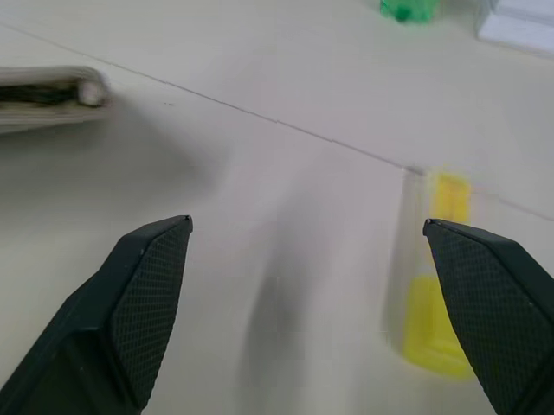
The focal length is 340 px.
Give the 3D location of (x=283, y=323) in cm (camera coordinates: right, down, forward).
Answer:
(0.4, 4.5, 13.2)

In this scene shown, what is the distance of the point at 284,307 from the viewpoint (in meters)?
0.137

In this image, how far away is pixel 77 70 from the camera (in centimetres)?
14.5

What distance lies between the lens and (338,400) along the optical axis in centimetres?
11.5

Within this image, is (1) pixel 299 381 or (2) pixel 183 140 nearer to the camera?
(1) pixel 299 381

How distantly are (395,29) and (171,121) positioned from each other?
238mm

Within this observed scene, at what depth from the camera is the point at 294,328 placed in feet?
0.432

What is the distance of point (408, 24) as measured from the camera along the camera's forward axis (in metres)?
0.329

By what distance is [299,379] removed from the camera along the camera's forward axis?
0.119 m

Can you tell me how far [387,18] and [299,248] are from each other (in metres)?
0.293

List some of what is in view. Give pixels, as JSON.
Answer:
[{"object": "yellow translucent highlighter", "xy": [438, 320]}]

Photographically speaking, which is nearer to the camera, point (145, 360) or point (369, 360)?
point (145, 360)

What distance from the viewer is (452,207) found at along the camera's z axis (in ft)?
0.572

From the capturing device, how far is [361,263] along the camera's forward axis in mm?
153

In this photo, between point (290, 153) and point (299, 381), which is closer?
point (299, 381)

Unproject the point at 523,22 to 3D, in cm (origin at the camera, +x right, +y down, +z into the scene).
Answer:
(22.5, -16.7, 30.4)

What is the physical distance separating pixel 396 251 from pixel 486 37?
277 millimetres

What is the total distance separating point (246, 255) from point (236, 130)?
9.4 cm
